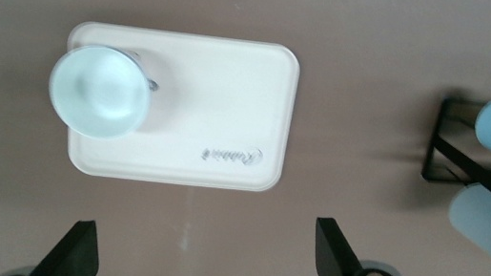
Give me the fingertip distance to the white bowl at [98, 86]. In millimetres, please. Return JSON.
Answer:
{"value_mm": 372}
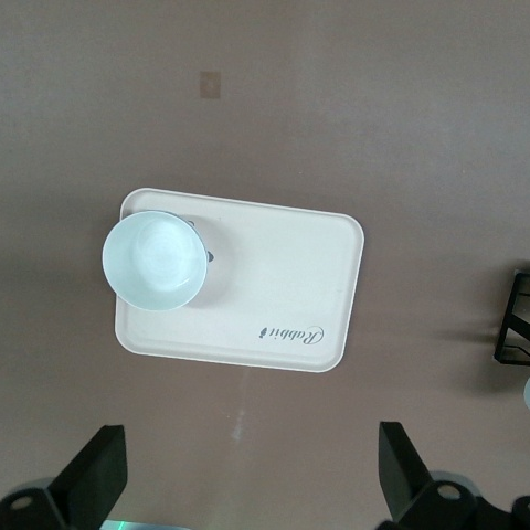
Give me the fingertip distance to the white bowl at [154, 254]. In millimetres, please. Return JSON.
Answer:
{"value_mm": 402}
